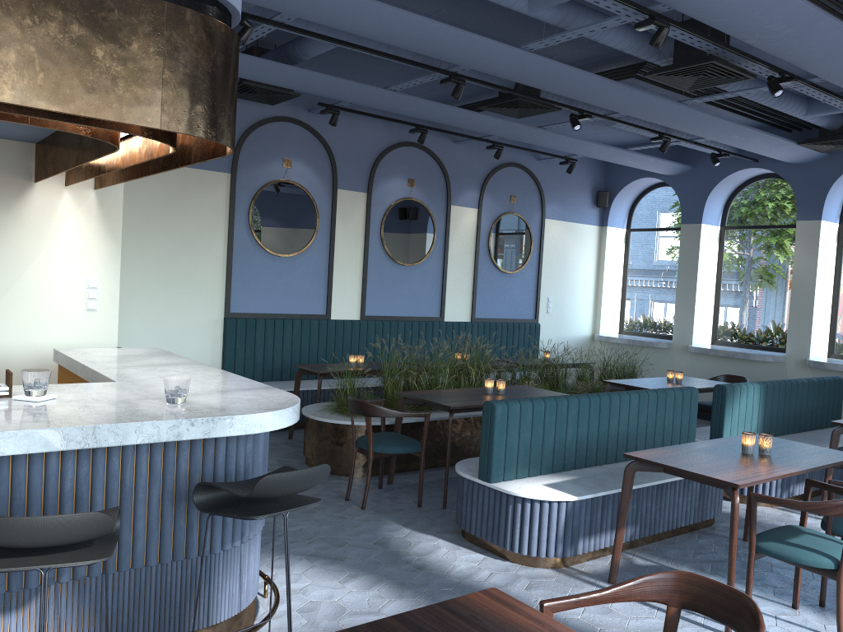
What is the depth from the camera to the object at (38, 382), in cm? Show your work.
Opposite edges: (21, 372), (51, 372)
True span across the line of sight ≈ 12.0 cm
Span in pixels = 51 - 21 = 30 px
Focal length ≈ 730 px
Distance = focal length × true span / span in pixels = 730 × 12.0 / 30 = 292.0 cm
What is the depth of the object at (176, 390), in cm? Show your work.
Opposite edges: (176, 376), (176, 404)
True span across the line of sight ≈ 11.8 cm
Span in pixels = 404 - 376 = 28 px
Distance = focal length × true span / span in pixels = 730 × 11.8 / 28 = 307.6 cm
